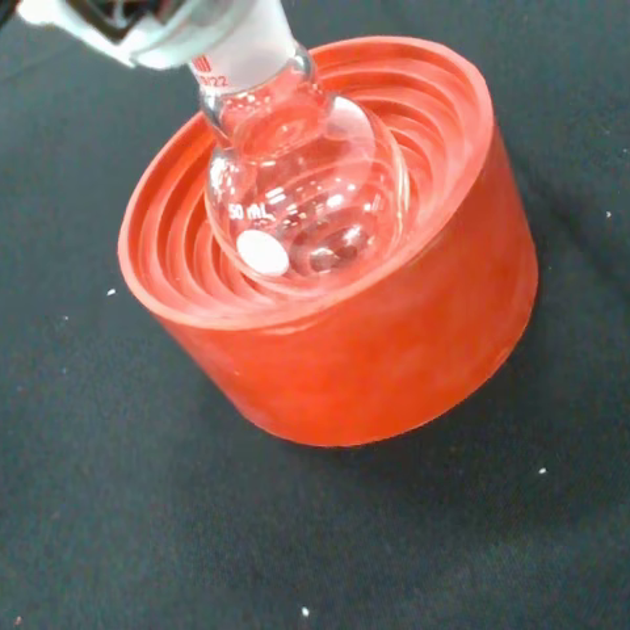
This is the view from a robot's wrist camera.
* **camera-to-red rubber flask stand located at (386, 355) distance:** 171 mm
